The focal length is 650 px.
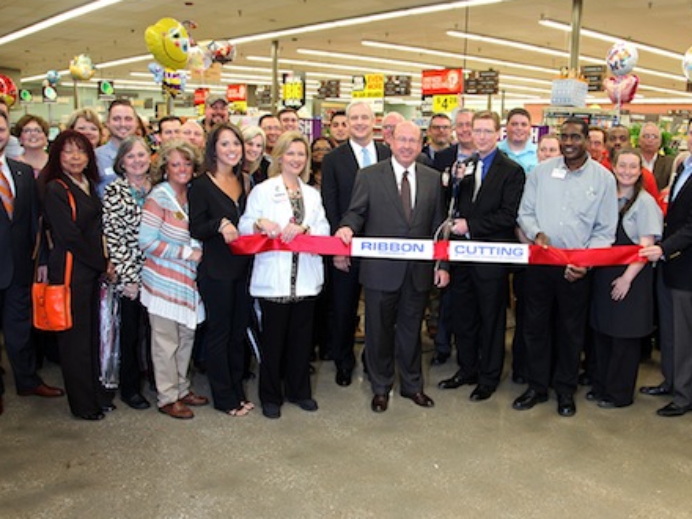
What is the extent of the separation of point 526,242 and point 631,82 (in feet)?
16.4

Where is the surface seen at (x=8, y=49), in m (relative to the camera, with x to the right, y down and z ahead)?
(-9.36, -5.85, 18.97)

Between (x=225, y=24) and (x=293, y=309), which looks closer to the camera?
(x=293, y=309)

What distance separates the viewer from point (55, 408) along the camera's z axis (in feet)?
13.0

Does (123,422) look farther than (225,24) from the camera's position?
No

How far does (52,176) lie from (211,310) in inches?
42.7

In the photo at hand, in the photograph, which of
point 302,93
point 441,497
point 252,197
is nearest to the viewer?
point 441,497

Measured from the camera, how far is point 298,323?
3731 millimetres

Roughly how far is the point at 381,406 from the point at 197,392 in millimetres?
1200

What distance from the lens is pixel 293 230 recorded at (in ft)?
11.5

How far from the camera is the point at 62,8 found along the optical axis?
510 inches

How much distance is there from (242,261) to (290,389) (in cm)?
85

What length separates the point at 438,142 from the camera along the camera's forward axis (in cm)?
532

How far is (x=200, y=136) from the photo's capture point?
15.3 feet

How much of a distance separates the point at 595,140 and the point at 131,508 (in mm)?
4372

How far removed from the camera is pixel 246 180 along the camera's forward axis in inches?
155

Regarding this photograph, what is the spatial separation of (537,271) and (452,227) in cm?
57

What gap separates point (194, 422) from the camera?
12.3 ft

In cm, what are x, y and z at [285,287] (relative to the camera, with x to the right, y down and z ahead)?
(-33, 15, 361)

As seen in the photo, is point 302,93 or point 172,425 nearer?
point 172,425

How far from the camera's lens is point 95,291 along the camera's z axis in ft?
12.1

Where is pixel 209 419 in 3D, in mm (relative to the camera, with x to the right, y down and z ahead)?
(-770, 911, 3775)

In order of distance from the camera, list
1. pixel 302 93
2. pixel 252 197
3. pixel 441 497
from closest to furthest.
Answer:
pixel 441 497
pixel 252 197
pixel 302 93
